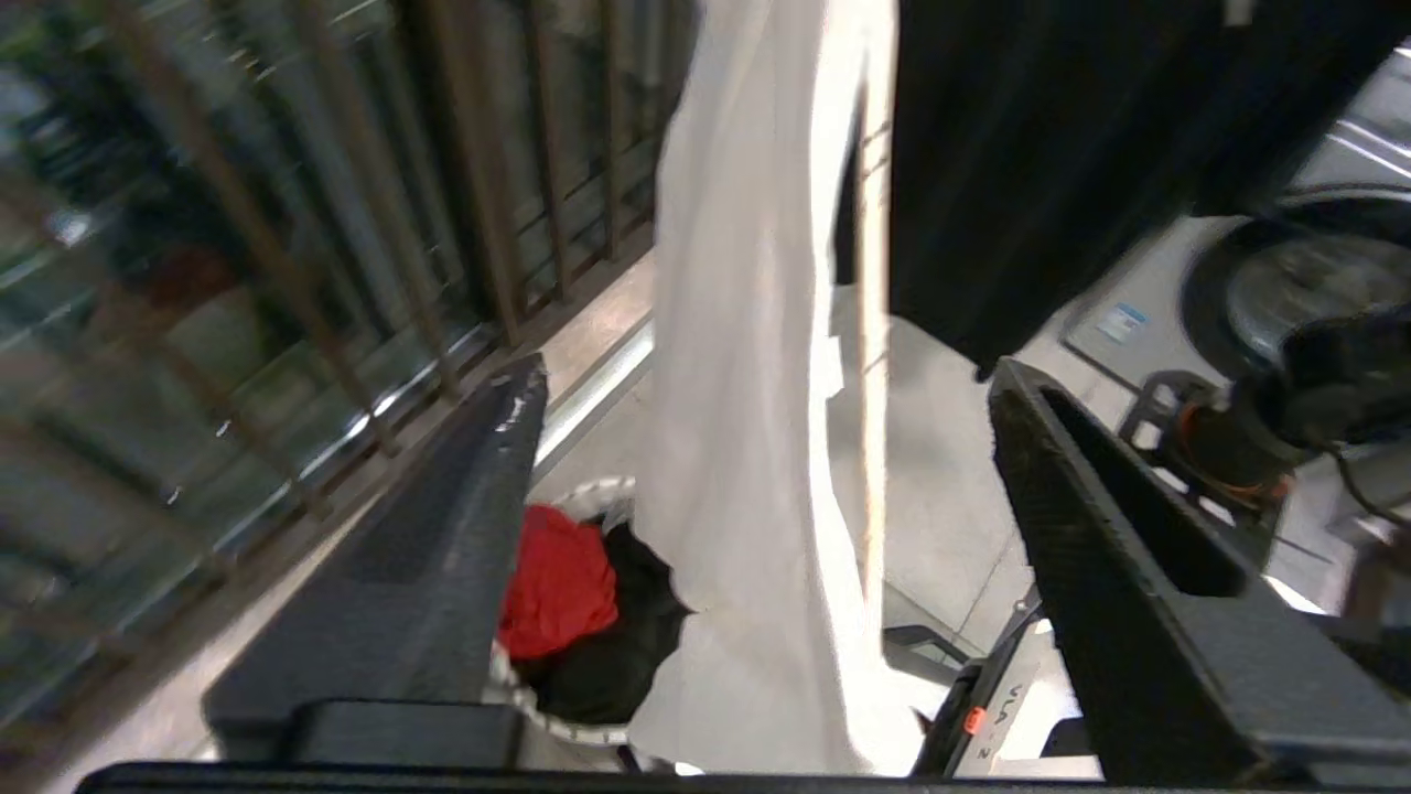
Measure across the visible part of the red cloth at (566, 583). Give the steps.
Real span ≈ 17.4 cm
Opposite edges: (550, 653), (581, 525)
Span in the image = √((581 − 550)² + (653 − 525)²) = 132 px
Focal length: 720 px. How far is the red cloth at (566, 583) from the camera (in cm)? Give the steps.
Depth = focal length × real span ÷ span in the image = 720 × 17.4 ÷ 132 = 94.9 cm
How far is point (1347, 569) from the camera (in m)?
1.428
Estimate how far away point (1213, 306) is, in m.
1.335
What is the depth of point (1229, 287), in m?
1.307
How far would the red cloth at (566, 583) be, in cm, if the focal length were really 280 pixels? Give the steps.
Depth = focal length × real span ÷ span in the image = 280 × 17.4 ÷ 132 = 36.9 cm
